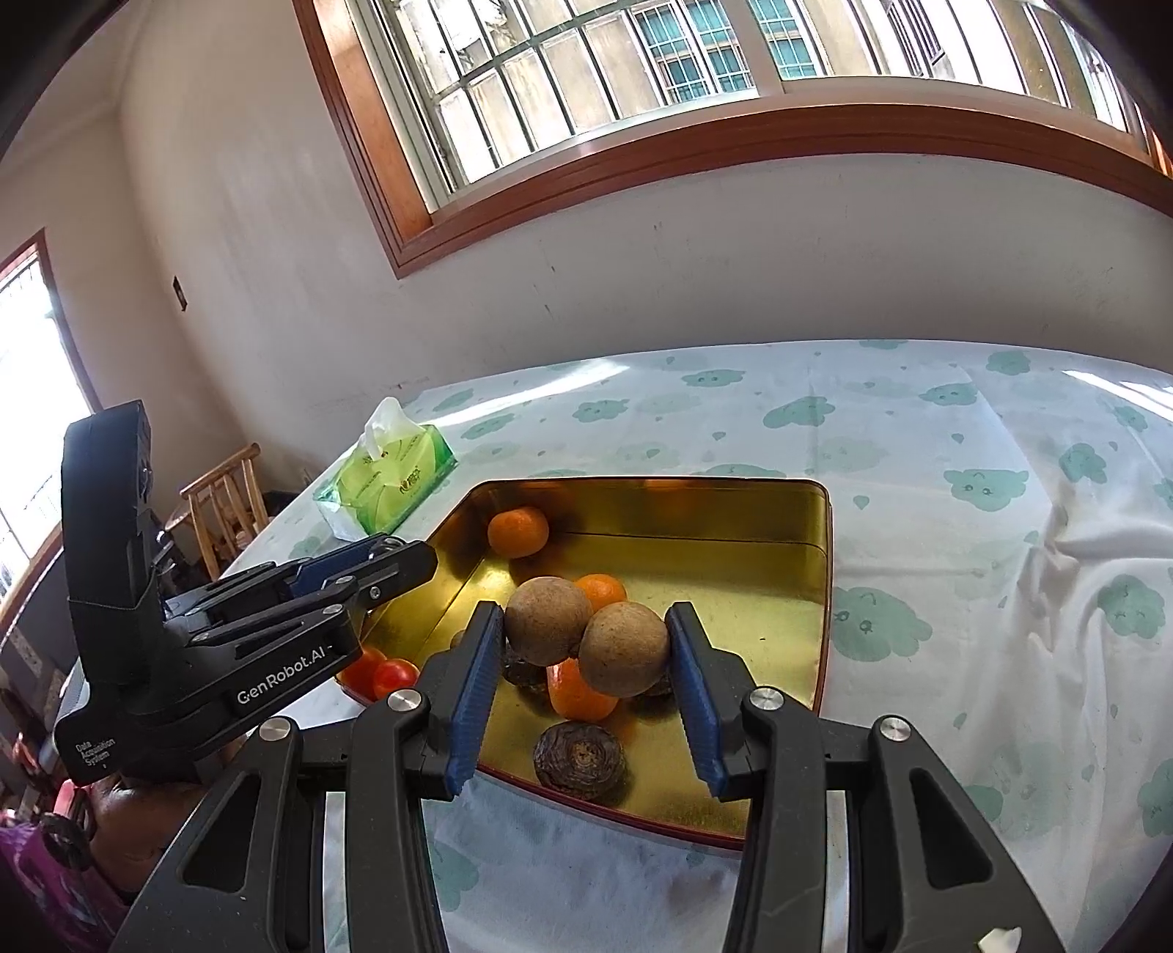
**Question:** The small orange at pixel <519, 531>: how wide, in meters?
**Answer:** ~0.043 meters

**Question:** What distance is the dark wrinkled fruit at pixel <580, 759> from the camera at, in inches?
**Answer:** ~6.5 inches

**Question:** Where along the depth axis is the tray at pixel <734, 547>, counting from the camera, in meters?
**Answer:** ~0.259 meters

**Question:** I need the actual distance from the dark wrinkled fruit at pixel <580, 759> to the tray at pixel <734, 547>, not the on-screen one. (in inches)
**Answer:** ~6.0 inches

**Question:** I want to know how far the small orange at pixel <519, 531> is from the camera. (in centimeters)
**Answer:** ~29.4 centimeters

